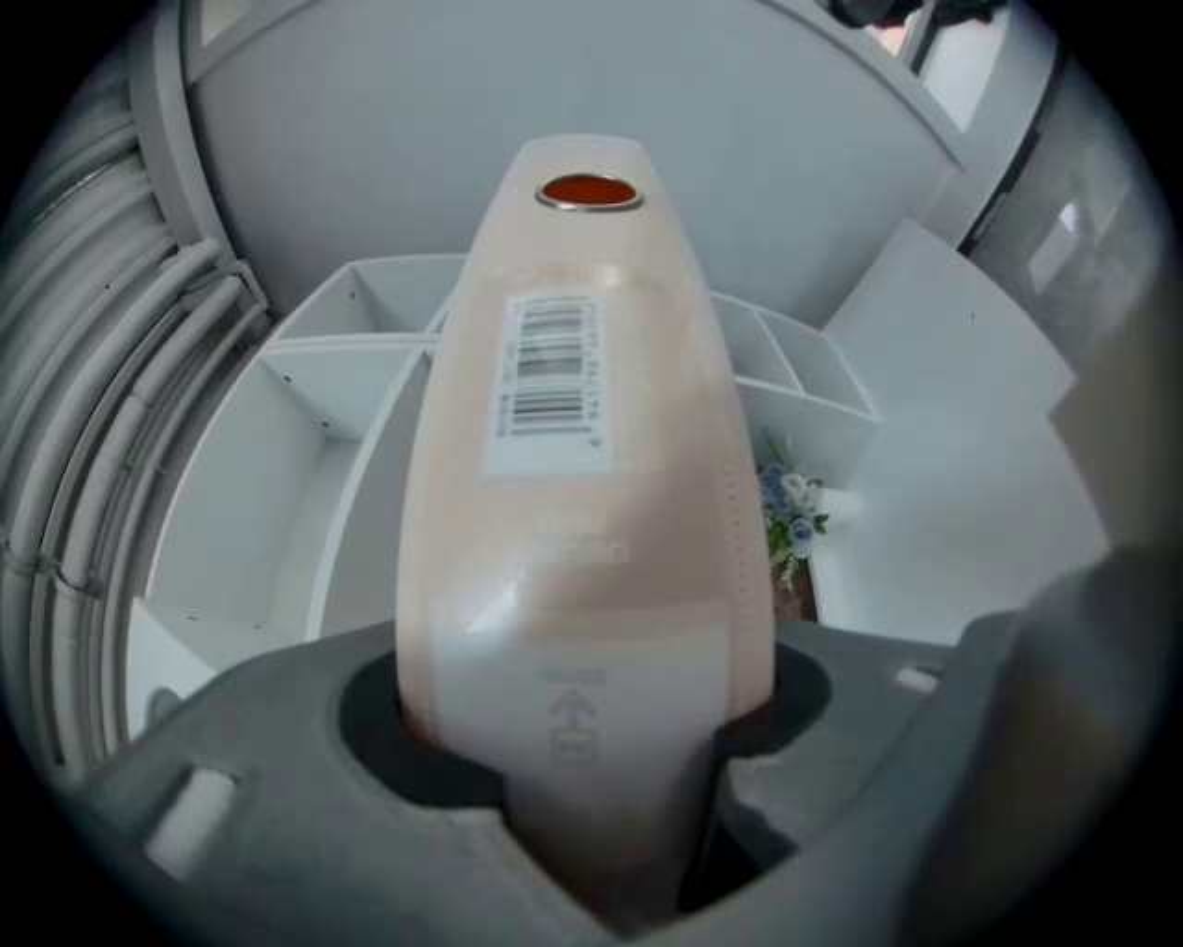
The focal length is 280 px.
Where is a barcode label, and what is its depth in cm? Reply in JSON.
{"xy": [548, 426], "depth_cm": 7.3}
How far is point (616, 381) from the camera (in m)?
0.078
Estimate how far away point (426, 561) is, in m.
0.063
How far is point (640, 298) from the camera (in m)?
0.088
